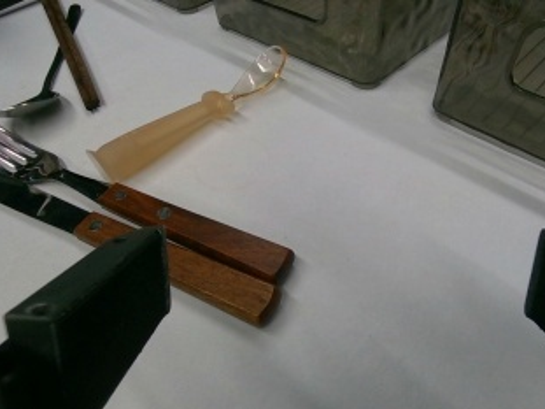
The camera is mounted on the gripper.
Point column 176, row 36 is 0.000 m above the work surface.
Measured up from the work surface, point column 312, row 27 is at 0.027 m.
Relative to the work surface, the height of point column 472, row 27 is 0.049 m.
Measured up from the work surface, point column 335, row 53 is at 0.016 m.
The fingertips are 0.043 m off the work surface.
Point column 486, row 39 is 0.047 m above the work surface.
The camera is 0.135 m above the work surface.
